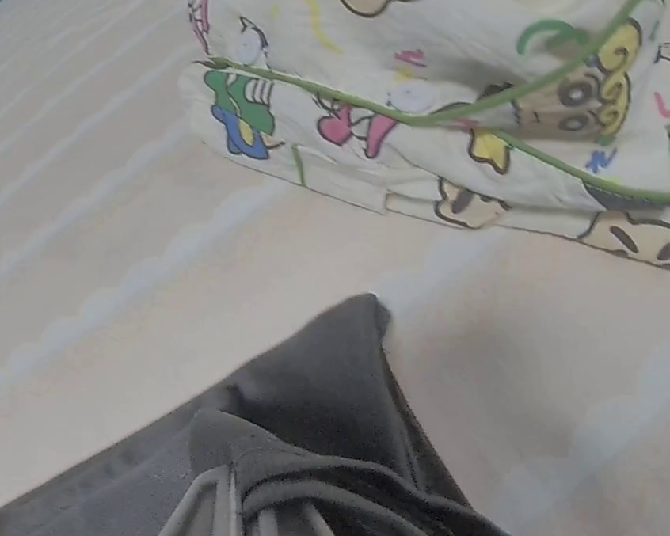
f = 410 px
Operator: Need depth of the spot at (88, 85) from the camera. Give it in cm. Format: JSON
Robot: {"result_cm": 27.8}
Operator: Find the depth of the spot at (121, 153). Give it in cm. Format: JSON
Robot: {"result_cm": 22.4}
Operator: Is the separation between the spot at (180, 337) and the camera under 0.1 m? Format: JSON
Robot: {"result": false}
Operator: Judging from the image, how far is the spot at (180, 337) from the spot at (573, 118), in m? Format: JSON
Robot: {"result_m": 0.159}
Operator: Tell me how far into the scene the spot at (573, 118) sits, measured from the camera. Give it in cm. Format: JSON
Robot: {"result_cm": 11.1}
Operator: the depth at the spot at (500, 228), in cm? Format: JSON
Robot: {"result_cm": 15.0}
